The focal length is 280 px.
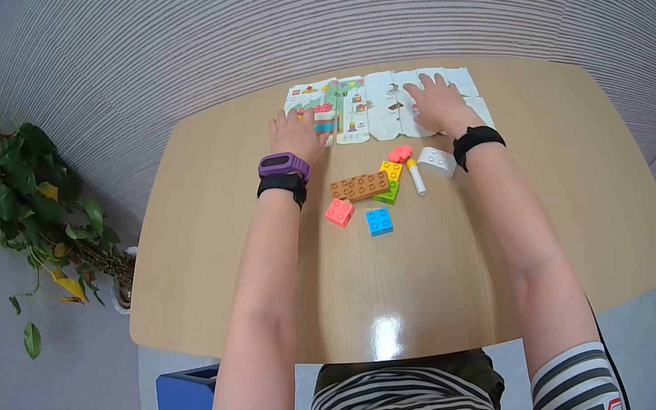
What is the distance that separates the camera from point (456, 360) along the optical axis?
1.169 feet

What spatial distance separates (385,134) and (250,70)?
1.214 feet

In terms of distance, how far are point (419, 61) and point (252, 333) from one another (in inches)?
24.50

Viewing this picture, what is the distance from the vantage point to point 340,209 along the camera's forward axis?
0.41 metres

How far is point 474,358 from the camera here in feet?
1.18

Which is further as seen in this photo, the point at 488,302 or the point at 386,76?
the point at 386,76

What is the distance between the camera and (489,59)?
0.50 m

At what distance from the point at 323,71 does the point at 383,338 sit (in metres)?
0.56

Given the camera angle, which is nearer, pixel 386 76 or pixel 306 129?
pixel 306 129

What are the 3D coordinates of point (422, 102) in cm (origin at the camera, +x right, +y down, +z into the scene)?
(13.4, -15.3, 36.9)

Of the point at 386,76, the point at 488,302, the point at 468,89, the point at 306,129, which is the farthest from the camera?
the point at 386,76

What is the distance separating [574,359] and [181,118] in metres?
0.92

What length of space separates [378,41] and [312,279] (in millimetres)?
507

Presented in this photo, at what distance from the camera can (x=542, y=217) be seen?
202mm

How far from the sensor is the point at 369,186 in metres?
0.40

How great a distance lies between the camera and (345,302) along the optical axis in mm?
361

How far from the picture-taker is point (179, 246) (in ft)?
1.59

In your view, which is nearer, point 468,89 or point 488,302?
point 488,302

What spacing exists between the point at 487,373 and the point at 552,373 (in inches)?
10.26

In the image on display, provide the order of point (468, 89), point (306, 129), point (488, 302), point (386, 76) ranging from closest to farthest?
point (488, 302), point (306, 129), point (468, 89), point (386, 76)

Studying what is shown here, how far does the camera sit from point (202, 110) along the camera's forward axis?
681 millimetres

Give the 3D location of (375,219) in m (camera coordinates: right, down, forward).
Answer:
(0.067, 0.020, 0.385)

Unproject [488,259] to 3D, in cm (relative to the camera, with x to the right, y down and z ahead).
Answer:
(22.4, 7.4, 33.6)
